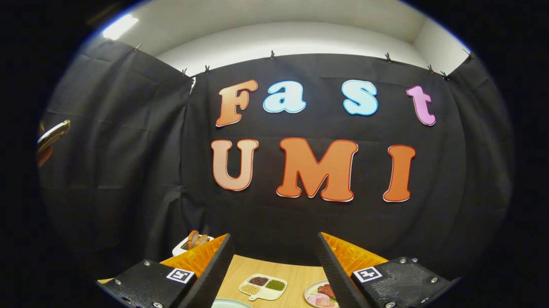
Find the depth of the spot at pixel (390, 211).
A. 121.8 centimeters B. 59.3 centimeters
B

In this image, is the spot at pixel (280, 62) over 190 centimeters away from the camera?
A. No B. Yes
A

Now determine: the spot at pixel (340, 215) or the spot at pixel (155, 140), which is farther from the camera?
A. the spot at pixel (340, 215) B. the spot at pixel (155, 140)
B

